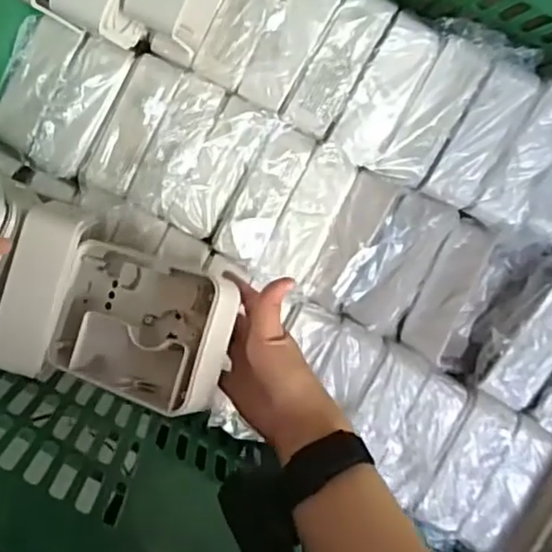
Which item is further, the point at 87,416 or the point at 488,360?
the point at 488,360

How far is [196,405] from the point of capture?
16.54 inches

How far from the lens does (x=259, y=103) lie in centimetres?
52.7

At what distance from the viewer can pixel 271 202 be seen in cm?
53.5

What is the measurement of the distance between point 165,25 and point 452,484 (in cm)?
45.1

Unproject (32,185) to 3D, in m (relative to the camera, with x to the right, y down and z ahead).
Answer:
(-0.209, -0.078, 0.508)

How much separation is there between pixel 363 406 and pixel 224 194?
0.717 ft

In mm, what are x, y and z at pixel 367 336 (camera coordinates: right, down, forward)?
(76, 50, 567)

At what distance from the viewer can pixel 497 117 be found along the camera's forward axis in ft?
1.736

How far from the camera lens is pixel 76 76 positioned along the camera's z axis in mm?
496

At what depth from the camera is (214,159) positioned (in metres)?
0.522

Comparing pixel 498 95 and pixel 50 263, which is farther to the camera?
pixel 498 95

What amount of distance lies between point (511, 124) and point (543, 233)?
0.307ft

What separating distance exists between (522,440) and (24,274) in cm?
43.6

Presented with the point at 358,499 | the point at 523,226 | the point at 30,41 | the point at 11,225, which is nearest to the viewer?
the point at 358,499

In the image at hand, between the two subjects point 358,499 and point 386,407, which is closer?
point 358,499

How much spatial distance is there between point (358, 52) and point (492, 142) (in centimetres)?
13.2

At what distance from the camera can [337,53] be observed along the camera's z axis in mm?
513

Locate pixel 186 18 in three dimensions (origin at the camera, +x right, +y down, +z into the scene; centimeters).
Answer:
(-7.3, -21.1, 48.4)

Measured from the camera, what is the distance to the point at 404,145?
0.530m

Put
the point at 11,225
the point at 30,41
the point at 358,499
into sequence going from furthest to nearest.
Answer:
the point at 30,41, the point at 11,225, the point at 358,499

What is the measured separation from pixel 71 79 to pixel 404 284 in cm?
33.8

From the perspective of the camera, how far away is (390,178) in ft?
1.792
